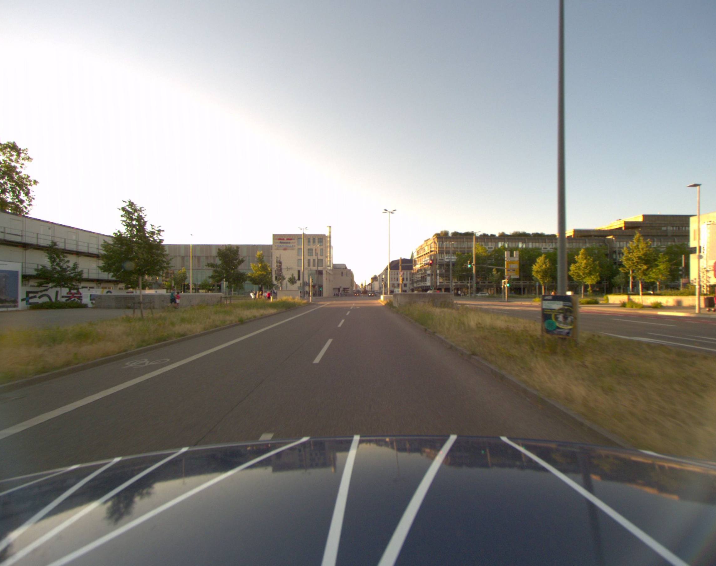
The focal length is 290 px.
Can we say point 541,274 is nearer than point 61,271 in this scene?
No

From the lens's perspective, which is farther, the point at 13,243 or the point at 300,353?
the point at 13,243

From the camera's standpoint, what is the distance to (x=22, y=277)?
80.2 feet

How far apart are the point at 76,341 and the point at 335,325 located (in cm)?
873

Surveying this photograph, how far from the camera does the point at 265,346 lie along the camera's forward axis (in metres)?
8.74

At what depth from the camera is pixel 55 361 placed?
241 inches

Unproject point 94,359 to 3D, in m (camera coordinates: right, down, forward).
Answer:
(-6.20, 1.81, 6.67)

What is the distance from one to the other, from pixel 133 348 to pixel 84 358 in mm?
1573

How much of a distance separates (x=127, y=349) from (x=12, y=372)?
2.36 meters

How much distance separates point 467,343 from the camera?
752 centimetres

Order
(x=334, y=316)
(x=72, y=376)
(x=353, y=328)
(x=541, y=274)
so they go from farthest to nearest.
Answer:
(x=541, y=274)
(x=334, y=316)
(x=353, y=328)
(x=72, y=376)

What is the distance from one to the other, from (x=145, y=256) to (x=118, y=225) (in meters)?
1.71

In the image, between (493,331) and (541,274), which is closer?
(493,331)

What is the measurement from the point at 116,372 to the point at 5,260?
3151 cm

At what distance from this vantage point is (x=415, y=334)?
1009 centimetres

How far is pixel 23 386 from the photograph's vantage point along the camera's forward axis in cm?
504

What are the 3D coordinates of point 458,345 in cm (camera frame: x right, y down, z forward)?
(259, 162, 727)

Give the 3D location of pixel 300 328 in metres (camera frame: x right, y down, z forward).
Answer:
(-2.53, 2.05, 12.64)

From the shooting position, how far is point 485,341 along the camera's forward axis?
7.77 m

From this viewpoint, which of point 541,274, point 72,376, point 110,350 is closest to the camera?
point 72,376

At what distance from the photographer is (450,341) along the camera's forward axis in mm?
7935

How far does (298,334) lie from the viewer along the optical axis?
1116cm

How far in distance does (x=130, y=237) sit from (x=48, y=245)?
2029 centimetres
